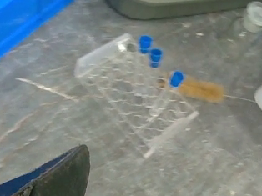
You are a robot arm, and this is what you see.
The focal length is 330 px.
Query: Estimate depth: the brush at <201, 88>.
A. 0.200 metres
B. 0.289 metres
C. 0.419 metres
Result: C. 0.419 metres
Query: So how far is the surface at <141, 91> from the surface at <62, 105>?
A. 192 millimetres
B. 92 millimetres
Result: B. 92 millimetres
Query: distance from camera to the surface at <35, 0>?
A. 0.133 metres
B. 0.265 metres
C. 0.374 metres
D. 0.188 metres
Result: C. 0.374 metres
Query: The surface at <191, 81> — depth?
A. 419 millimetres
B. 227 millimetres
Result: A. 419 millimetres
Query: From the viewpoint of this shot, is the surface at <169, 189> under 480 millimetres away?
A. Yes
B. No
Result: A. Yes
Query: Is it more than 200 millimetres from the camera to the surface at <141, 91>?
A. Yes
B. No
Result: A. Yes
